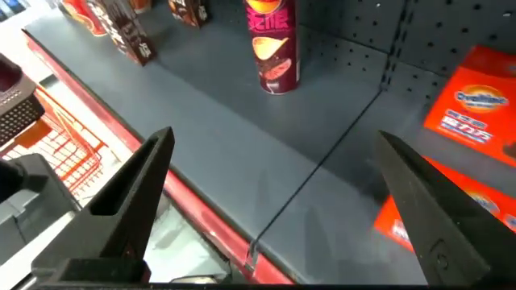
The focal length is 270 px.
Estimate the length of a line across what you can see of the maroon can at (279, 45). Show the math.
Real size ≈ 5.5 cm
Opposite edges: (253, 47), (297, 44)
Size in pixels = √((297 − 253)² + (47 − 44)²) = 44 px
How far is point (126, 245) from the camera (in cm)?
7.8
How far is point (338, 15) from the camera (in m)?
0.34
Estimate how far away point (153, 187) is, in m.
0.10
